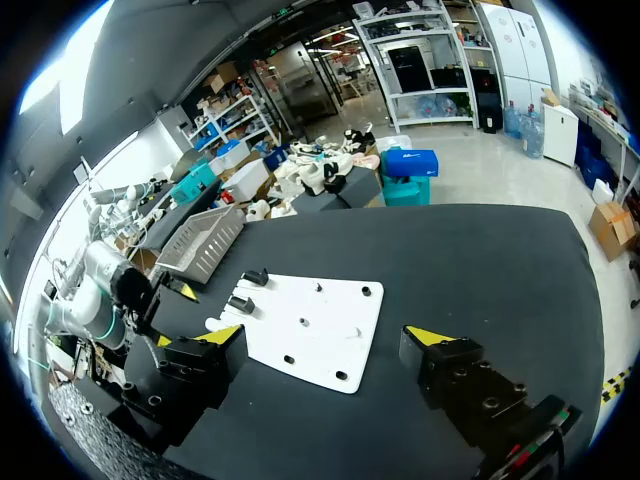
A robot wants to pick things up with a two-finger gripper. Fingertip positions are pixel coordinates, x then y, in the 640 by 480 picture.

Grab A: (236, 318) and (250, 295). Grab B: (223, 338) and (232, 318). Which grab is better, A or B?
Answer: A

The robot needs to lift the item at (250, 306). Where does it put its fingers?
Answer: [[240, 318], [250, 295]]

